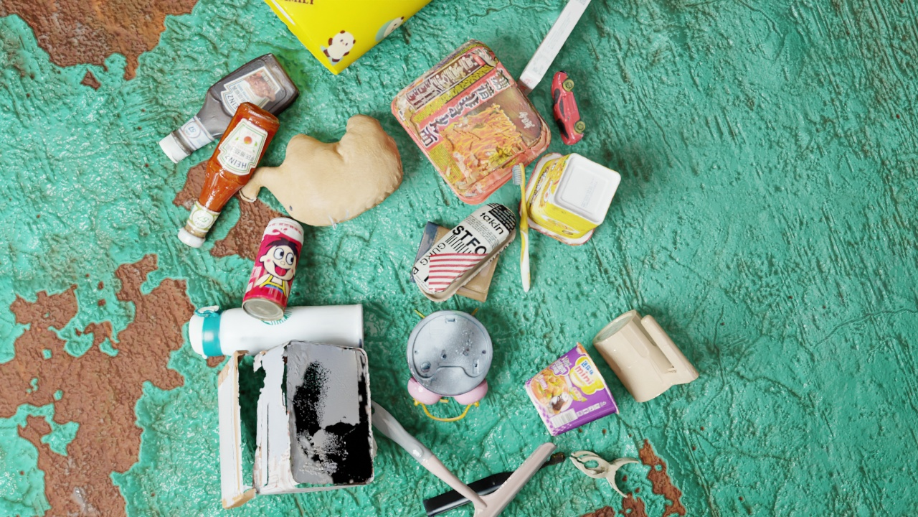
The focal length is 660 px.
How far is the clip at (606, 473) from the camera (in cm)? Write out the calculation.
Edge pixels: (570, 456), (640, 463)
Real span across the view ≈ 10.2 cm
Span in pixels = √((640 − 570)² + (463 − 456)²) = 70 px
Depth = focal length × real span ÷ span in pixels = 660 × 10.2 ÷ 70 = 96.2 cm
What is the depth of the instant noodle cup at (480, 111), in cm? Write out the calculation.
Edge pixels: (425, 72), (508, 180)
Real span across the view ≈ 19.0 cm
Span in pixels = √((508 − 425)² + (180 − 72)²) = 136 px
Depth = focal length × real span ÷ span in pixels = 660 × 19.0 ÷ 136 = 92.2 cm
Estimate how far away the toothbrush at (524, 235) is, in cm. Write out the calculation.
Edge pixels: (518, 164), (526, 292)
Real span across the view ≈ 17.8 cm
Span in pixels = √((526 − 518)² + (292 − 164)²) = 128 px
Depth = focal length × real span ÷ span in pixels = 660 × 17.8 ÷ 128 = 91.8 cm
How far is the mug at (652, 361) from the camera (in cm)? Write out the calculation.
Edge pixels: (615, 318), (668, 388)
Real span across the view ≈ 12.2 cm
Span in pixels = √((668 − 615)² + (388 − 318)²) = 88 px
Depth = focal length × real span ÷ span in pixels = 660 × 12.2 ÷ 88 = 91.5 cm
